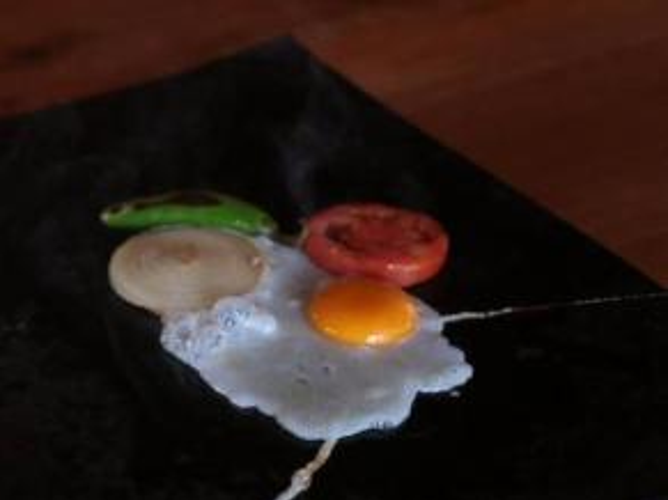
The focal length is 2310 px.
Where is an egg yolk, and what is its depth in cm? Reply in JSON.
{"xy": [363, 313], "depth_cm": 85.7}
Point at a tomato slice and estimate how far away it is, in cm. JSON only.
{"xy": [377, 244], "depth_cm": 90.3}
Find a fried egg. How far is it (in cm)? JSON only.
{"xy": [317, 347], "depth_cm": 86.0}
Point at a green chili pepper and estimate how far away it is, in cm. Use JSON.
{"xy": [191, 212], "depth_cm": 93.4}
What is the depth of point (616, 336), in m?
0.868
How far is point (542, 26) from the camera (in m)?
1.156
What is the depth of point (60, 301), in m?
0.890
